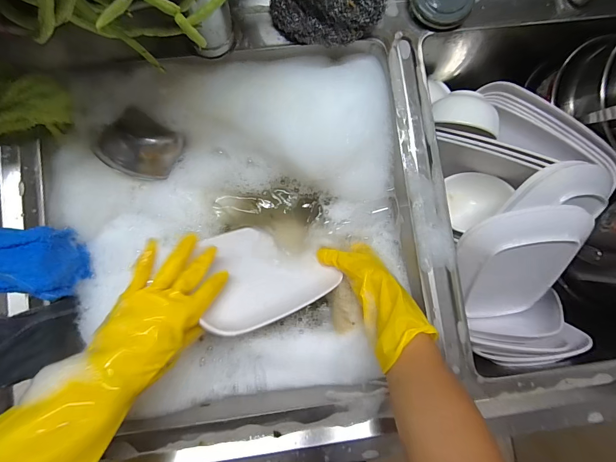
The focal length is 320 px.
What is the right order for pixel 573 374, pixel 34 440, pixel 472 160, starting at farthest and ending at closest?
1. pixel 472 160
2. pixel 573 374
3. pixel 34 440

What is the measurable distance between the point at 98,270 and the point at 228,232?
17.9cm

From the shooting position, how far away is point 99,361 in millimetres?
296

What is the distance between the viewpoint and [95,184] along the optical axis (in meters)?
0.413

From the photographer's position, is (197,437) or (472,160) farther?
(472,160)

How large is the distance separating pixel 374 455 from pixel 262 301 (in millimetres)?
219

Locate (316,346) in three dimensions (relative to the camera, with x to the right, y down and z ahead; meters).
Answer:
(0.011, 0.160, 0.460)

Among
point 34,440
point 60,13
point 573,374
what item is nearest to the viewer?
point 60,13

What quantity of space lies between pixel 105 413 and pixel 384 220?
40.0cm

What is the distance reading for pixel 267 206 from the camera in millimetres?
481

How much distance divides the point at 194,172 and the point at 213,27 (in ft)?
0.612

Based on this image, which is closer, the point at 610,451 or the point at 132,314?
the point at 132,314

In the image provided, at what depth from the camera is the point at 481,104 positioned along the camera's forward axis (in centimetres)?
44.4

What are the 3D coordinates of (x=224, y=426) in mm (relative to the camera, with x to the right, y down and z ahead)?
(-99, 229, 388)

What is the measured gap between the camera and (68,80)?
0.377 meters

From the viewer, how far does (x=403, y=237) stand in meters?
0.448

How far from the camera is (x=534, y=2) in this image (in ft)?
1.482

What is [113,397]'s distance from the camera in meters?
0.286

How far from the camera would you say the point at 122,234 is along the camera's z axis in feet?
1.396

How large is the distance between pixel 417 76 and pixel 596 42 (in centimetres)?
30.2

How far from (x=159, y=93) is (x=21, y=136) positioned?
0.567 ft

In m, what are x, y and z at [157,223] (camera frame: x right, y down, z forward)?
(-0.213, -0.012, 0.440)
